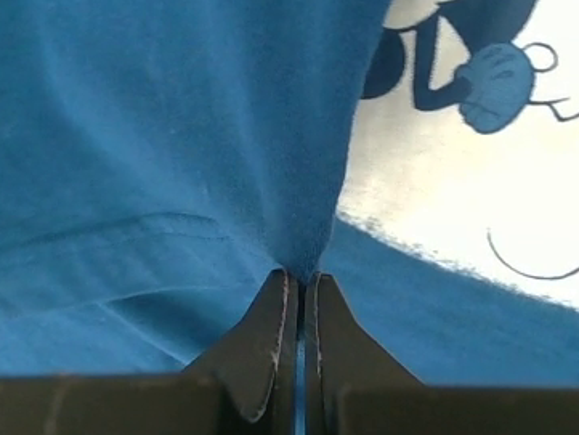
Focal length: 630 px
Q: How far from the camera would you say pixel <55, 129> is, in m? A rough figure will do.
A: 0.21 meters
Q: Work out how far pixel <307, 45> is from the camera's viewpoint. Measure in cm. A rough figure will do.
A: 16 centimeters
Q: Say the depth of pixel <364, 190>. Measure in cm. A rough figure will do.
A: 19 centimeters
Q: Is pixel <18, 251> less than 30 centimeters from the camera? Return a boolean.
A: true
